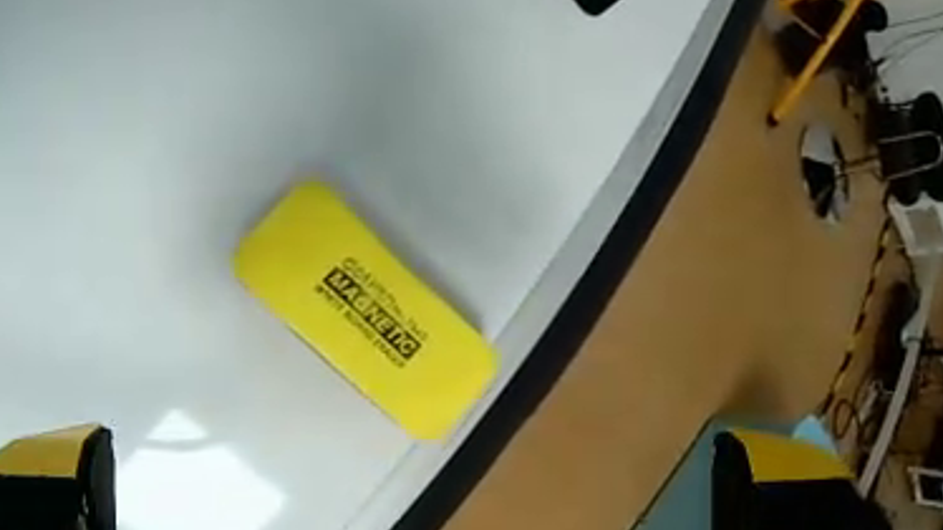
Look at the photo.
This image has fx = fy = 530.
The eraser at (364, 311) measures 4.7cm across.
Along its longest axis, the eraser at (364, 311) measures 11.0cm.
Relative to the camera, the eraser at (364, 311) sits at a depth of 19.8cm.
